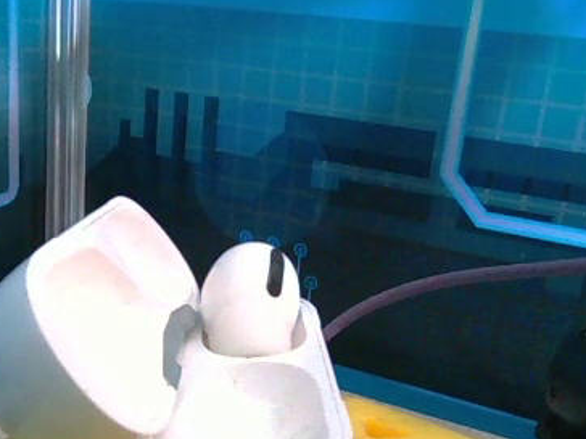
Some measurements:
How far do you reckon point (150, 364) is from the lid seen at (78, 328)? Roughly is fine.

Approximately 1 cm.

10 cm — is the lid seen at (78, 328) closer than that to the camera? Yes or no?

Yes.

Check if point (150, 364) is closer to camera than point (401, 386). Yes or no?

Yes.

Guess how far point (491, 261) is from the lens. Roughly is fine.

Approximately 69 cm.

